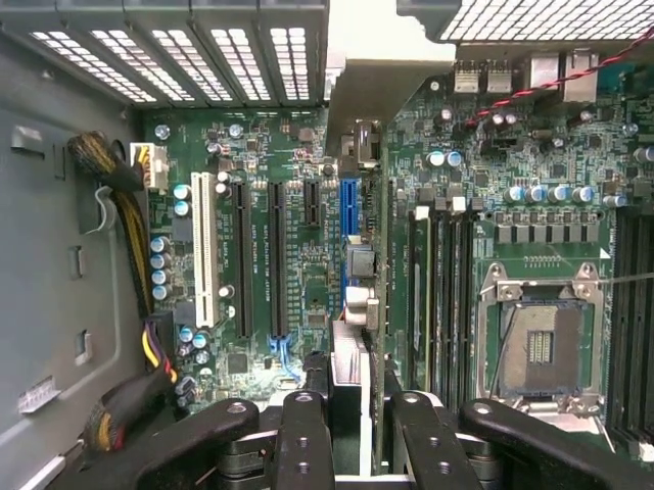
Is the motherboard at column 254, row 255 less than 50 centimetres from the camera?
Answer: yep
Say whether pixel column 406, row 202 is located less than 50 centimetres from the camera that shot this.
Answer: yep
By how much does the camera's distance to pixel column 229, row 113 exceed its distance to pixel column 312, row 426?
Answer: approximately 13.5 centimetres
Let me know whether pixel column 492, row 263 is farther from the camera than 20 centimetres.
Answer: yep
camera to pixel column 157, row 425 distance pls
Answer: approximately 20.3 centimetres
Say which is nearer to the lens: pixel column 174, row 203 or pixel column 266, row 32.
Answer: pixel column 266, row 32
